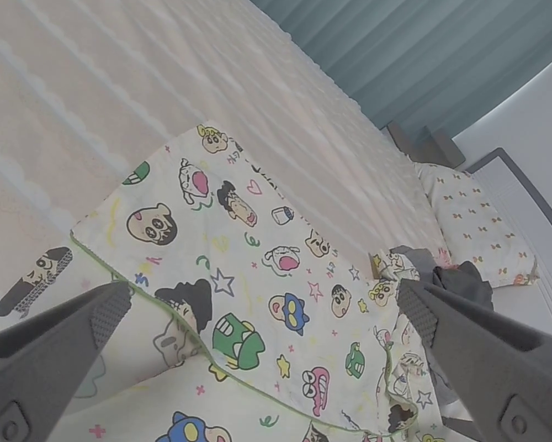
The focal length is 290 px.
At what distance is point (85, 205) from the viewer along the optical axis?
0.203m

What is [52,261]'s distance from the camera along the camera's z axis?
6.66 inches

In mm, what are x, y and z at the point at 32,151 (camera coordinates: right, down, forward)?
(-194, -44, 179)

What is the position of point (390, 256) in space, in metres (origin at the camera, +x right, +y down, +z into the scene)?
(0.225, 0.077, 0.560)

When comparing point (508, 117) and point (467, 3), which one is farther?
point (508, 117)

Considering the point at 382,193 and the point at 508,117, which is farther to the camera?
the point at 508,117

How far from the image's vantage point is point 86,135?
0.222 metres

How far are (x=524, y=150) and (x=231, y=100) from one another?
158.1 centimetres

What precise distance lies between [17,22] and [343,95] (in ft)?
3.757

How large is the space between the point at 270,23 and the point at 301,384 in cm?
110.2

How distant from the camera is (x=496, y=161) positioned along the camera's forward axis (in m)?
1.300

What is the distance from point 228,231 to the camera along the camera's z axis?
305 millimetres

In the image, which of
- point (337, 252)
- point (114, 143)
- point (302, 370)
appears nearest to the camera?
point (114, 143)

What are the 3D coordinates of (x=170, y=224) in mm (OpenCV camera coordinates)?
(-94, 5, 250)

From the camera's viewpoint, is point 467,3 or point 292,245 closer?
point 292,245

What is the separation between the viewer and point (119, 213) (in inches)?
8.59

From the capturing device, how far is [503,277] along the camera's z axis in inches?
37.00

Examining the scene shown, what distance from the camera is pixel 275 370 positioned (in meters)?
0.261

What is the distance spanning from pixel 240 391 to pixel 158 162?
221 mm

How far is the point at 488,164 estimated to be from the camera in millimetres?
1332

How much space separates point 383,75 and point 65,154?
61.97 inches

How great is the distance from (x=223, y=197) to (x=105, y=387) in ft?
0.709

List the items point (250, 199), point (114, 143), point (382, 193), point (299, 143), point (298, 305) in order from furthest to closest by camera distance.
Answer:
point (382, 193)
point (299, 143)
point (250, 199)
point (298, 305)
point (114, 143)
